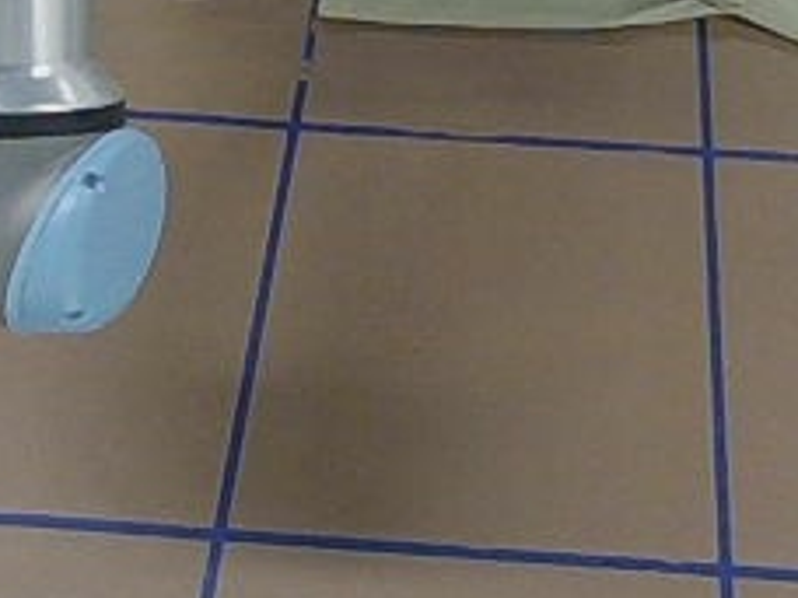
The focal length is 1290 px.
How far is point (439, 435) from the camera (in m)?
1.063
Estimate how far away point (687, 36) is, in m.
1.316
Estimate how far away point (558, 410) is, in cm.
108.3
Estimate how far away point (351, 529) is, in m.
1.021
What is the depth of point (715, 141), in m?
1.246
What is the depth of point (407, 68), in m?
1.295
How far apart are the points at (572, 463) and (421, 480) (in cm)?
12.4
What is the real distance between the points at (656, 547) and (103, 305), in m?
0.515
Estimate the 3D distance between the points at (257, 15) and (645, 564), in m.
0.675
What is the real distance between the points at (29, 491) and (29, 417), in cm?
6.5
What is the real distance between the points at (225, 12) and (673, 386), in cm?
60.1
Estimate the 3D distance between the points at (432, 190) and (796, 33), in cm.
41.3
